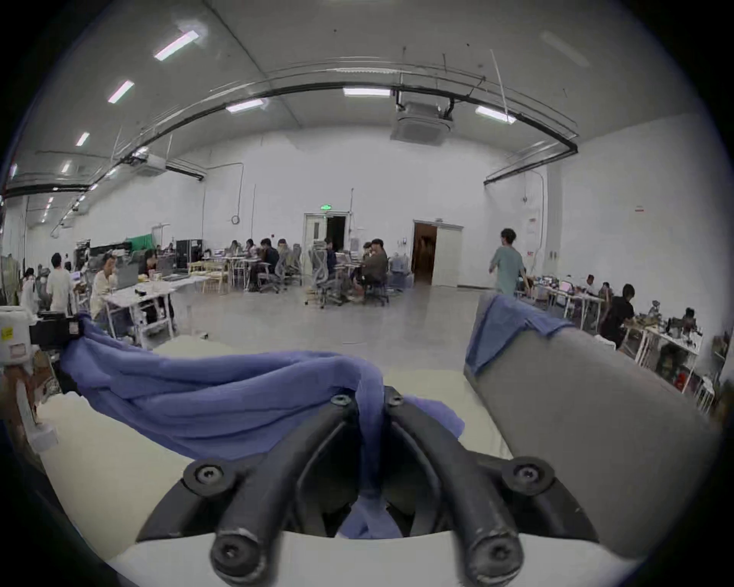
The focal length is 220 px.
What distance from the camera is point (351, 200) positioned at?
6.407m

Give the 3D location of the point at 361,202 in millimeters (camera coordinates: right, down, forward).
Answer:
(-181, -2858, 6416)

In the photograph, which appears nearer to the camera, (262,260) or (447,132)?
(447,132)

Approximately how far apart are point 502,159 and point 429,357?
7.722 metres

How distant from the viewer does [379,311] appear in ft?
12.736

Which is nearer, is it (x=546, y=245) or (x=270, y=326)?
(x=270, y=326)

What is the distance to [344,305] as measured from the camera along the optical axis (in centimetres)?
405.3

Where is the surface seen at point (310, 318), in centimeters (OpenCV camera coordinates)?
(-85.9, 37.6, 325.7)

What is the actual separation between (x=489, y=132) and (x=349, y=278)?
645.7 cm

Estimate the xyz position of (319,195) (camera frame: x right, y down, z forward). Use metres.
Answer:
(-1.515, -3.139, 6.389)

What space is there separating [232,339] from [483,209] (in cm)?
762.1

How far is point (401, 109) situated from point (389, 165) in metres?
3.665

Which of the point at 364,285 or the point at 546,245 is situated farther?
the point at 546,245

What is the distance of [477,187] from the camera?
613.6 centimetres

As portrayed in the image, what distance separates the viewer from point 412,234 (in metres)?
6.597

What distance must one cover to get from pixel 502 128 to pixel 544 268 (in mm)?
4496

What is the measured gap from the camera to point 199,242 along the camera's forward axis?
659.3 centimetres

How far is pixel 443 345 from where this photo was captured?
8.641 feet

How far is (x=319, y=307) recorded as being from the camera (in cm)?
387.3

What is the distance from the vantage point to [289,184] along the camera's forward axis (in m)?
6.314

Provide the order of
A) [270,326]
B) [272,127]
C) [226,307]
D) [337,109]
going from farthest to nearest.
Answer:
[272,127] > [337,109] > [226,307] > [270,326]

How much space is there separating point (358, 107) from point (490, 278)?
22.919 feet

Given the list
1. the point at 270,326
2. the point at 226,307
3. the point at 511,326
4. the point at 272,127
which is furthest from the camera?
the point at 272,127
